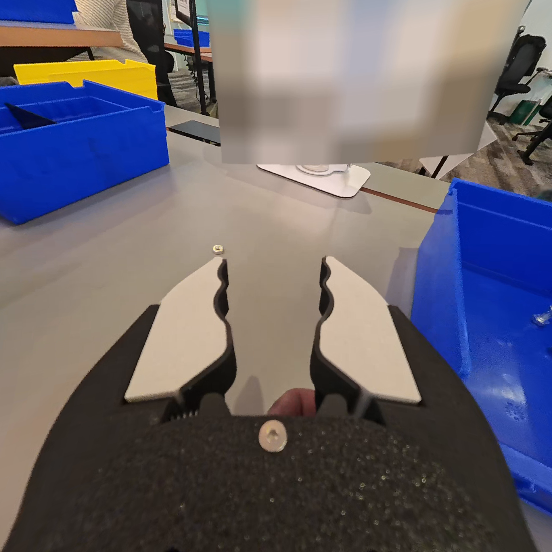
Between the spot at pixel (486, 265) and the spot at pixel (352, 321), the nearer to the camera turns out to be the spot at pixel (352, 321).
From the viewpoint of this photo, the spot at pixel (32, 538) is 0.040 m away.
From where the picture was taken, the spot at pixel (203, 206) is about 0.380 m away.
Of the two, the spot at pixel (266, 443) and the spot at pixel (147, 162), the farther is the spot at pixel (147, 162).
